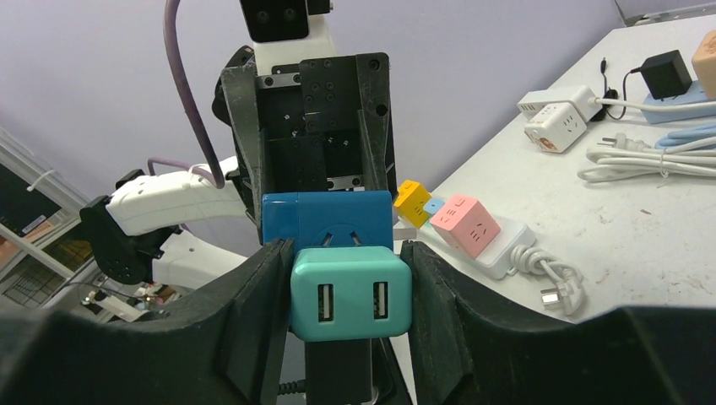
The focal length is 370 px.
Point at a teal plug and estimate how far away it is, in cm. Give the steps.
Pixel: (351, 282)
Opposite edges: (292, 295), (411, 291)
Size in the image = √((411 − 292)² + (295 − 291)²) = 119 px
Physical size ≈ 3.6 cm
Distance from the camera = focal length × physical size ÷ size in the image = 370 × 3.6 ÷ 119 = 11.2 cm
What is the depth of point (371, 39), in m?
0.693
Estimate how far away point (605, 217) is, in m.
0.436
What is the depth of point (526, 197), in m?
0.563
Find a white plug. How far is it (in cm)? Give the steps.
Pixel: (555, 126)
Opposite edges: (540, 110), (571, 144)
Size in the image = √((571 − 540)² + (144 − 110)²) = 46 px
Physical size ≈ 7.0 cm
Distance from the camera = focal length × physical size ÷ size in the image = 370 × 7.0 ÷ 46 = 56.3 cm
